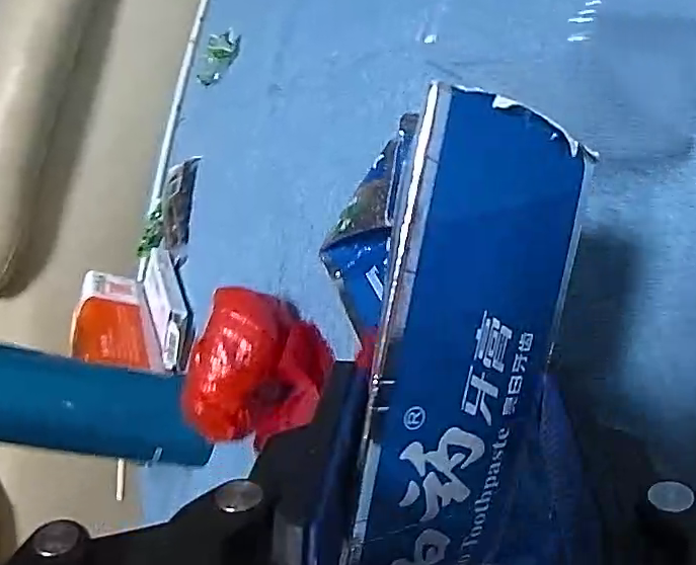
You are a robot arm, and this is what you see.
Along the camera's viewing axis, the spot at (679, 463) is 0.138 meters out.
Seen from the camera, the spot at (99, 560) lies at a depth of 0.075 meters.
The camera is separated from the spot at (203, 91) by 0.563 meters.
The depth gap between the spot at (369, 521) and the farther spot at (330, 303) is 0.195 meters.
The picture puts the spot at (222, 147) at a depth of 0.477 meters.
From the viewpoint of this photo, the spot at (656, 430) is 0.146 meters away.
